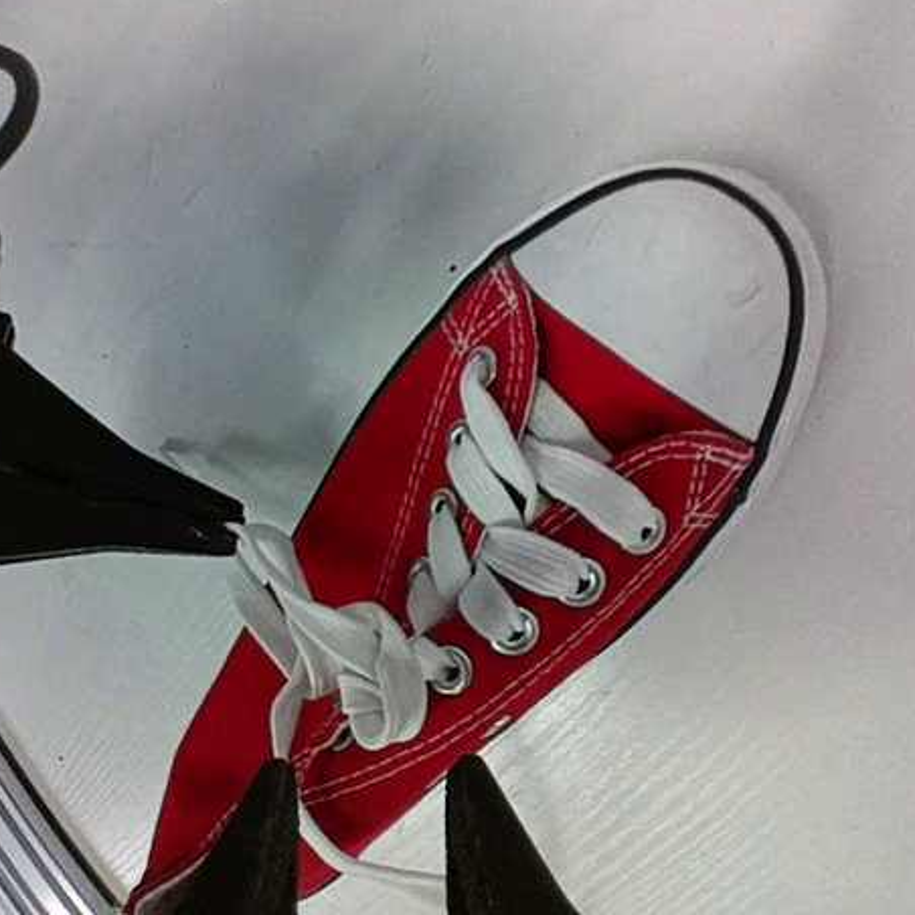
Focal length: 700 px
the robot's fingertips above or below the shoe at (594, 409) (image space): below
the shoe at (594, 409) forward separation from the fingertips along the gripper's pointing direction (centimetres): 6.4
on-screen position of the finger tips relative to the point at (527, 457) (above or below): below
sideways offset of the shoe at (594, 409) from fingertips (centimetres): right by 4.3
